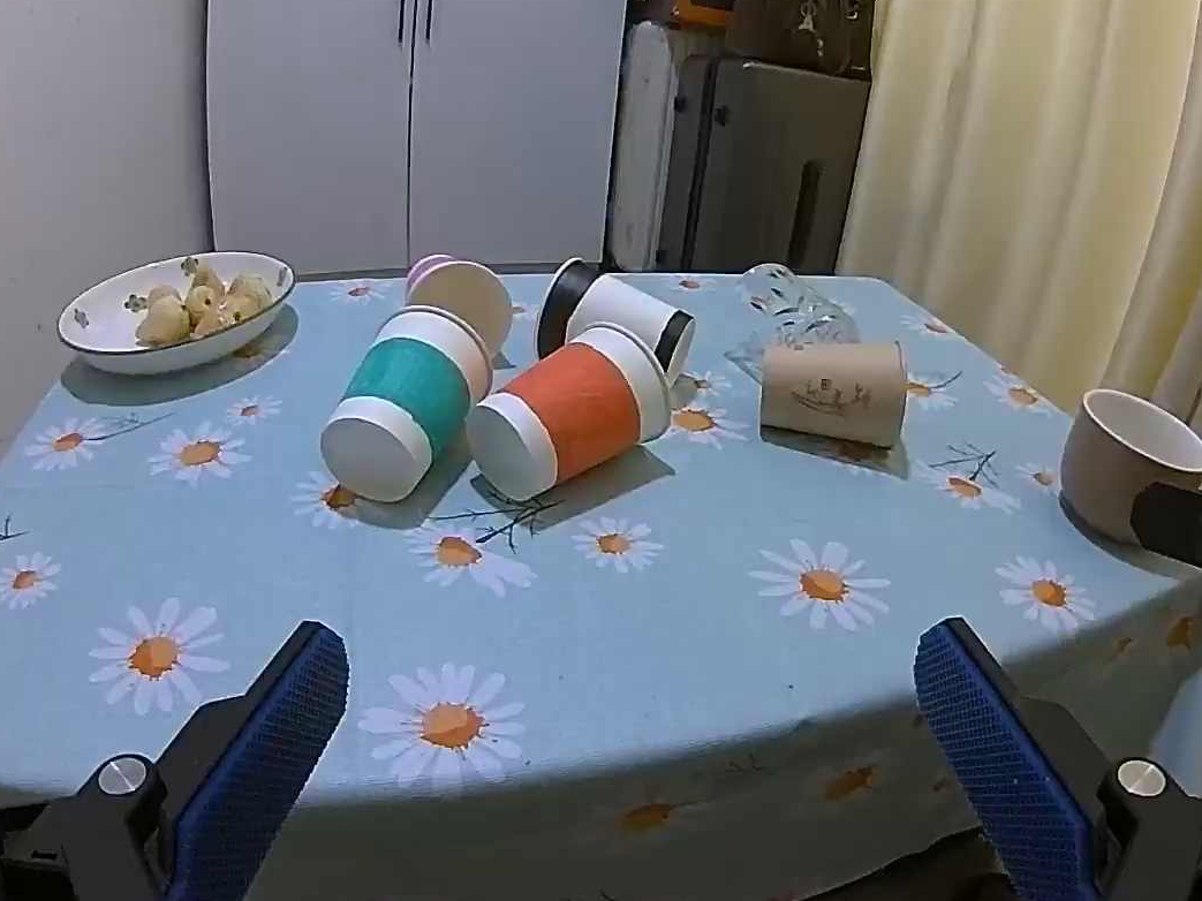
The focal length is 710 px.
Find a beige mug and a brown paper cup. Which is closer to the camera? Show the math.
Beige mug: at (1133, 463), depth ~ 34.2 cm
Brown paper cup: at (834, 391), depth ~ 41.6 cm
Compare the depths: 34.2 < 41.6
Closer to the camera: beige mug
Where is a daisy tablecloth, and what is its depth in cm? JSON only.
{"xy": [635, 673], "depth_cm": 27.5}
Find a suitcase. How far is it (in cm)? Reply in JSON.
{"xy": [750, 165], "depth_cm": 129.3}
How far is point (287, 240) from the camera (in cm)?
155.2
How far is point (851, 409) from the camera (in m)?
0.415
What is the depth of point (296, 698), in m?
0.086
